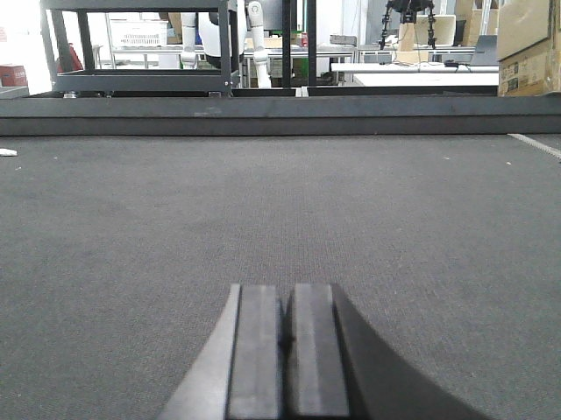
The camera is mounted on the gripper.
What distance is the surface at (69, 258) from the camera at? -> 17.3 inches
From this vantage point, how far off is the surface at (327, 395)? -> 3.0 inches
Is the surface at (174, 242) nearer the camera than the surface at (329, 316), or is it the reverse? -> The surface at (329, 316)
Tell me the distance from the viewpoint to the surface at (408, 349). -> 12.3 inches
Using depth, how far is the surface at (69, 258) from the surface at (141, 322)? -> 5.7 inches
whats closer to the camera the surface at (141, 322) or the surface at (103, 79) -> The surface at (141, 322)
